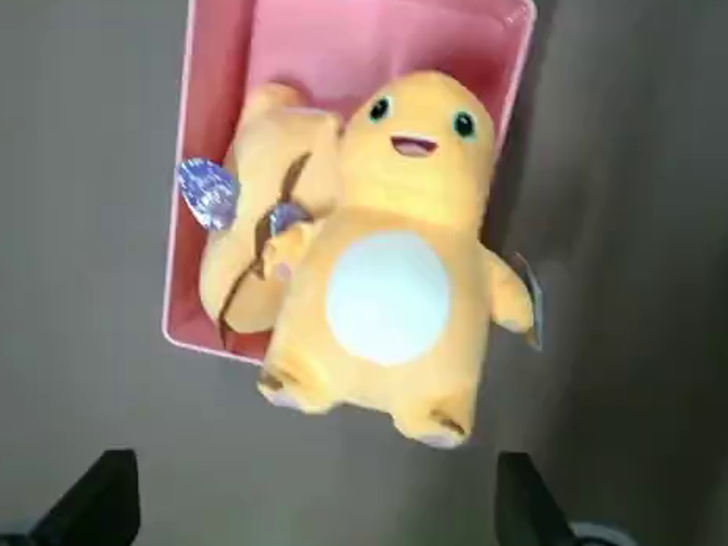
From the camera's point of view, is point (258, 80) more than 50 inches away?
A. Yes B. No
B.
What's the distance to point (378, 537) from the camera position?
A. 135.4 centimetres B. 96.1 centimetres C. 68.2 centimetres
C.
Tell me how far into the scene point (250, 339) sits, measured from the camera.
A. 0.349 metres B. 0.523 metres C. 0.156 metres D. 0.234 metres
B.
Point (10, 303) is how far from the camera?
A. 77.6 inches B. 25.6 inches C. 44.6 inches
B.
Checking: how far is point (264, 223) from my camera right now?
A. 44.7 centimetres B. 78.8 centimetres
A.
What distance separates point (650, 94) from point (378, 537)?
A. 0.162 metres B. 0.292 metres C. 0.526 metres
C.
